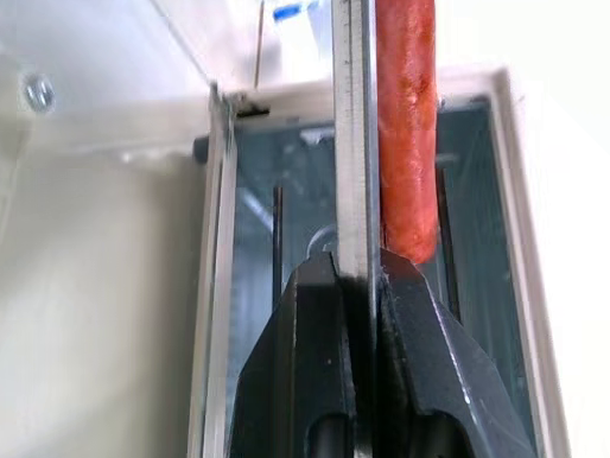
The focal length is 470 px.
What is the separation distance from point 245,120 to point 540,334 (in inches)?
7.41

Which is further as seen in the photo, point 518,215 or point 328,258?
point 518,215

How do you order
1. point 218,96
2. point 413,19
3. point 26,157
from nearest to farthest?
point 413,19 < point 26,157 < point 218,96

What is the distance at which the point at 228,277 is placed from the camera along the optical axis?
0.815ft

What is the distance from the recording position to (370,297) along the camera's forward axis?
71 mm

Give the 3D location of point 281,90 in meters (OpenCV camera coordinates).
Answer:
(-0.013, -0.078, 0.262)

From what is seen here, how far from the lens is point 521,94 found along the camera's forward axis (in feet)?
0.79

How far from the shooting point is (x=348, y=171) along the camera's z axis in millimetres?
72

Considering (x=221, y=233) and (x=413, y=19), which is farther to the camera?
(x=221, y=233)

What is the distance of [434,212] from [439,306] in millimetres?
50

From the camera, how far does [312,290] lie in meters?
0.07

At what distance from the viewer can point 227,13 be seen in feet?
1.41

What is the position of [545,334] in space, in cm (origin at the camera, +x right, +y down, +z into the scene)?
(10.4, 4.6, 20.0)

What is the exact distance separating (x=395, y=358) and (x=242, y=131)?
0.23m

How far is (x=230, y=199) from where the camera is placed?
26.0 centimetres

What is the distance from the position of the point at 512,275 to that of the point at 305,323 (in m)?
0.18

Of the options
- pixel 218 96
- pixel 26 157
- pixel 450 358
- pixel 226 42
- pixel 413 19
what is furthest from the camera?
pixel 226 42

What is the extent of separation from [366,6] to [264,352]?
5.4 centimetres

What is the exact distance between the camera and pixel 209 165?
0.865 feet

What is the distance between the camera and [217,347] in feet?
0.77

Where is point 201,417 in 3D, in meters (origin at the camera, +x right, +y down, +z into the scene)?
(-0.049, 0.089, 0.223)

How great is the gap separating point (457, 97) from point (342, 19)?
0.20m

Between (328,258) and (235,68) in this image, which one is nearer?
(328,258)
